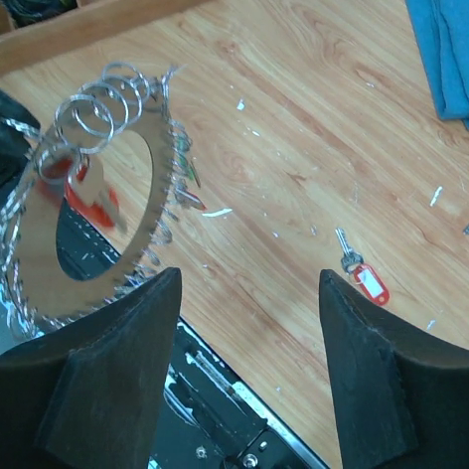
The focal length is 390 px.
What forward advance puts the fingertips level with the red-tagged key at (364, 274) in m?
0.151m.
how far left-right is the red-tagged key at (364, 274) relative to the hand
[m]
Right 0.113m.
